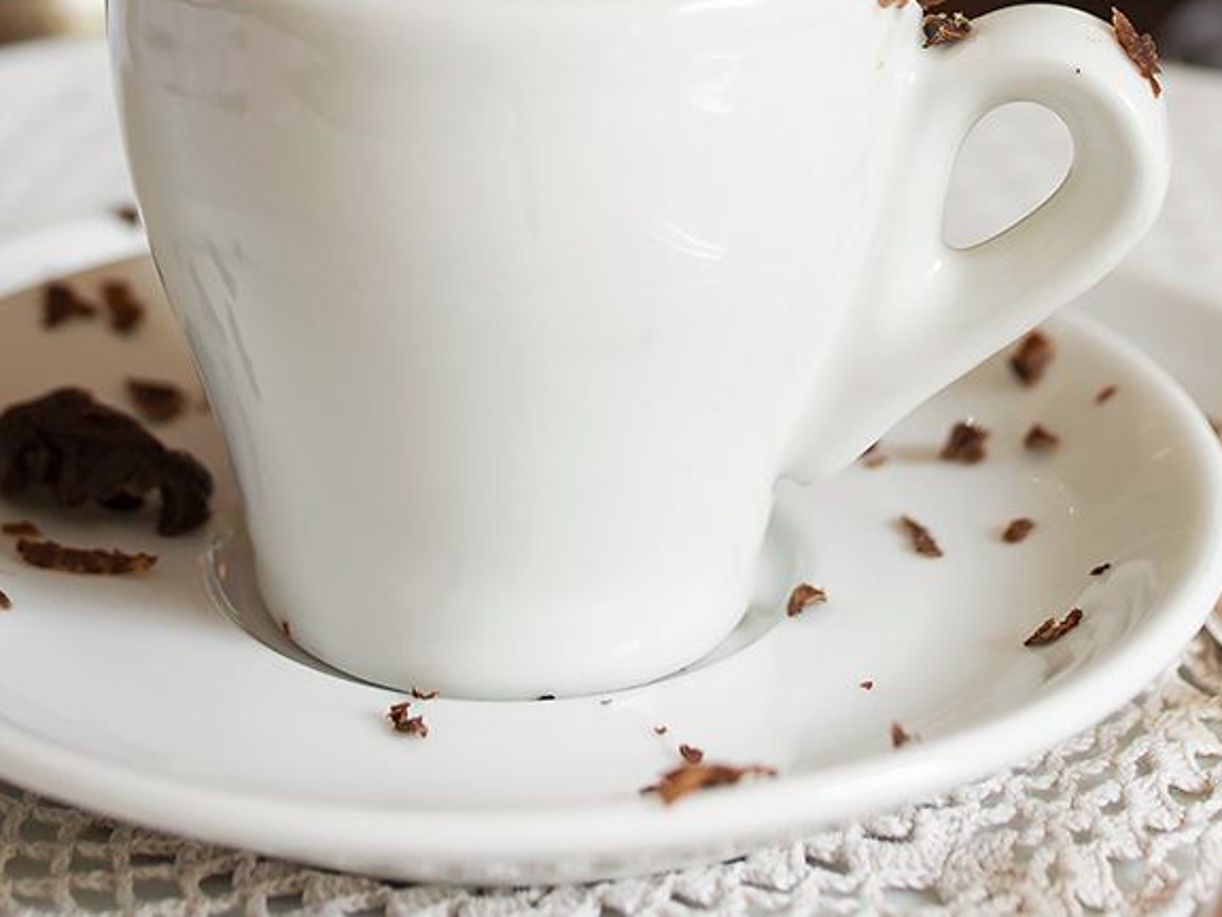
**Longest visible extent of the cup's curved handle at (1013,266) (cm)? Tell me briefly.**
5 cm end to end.

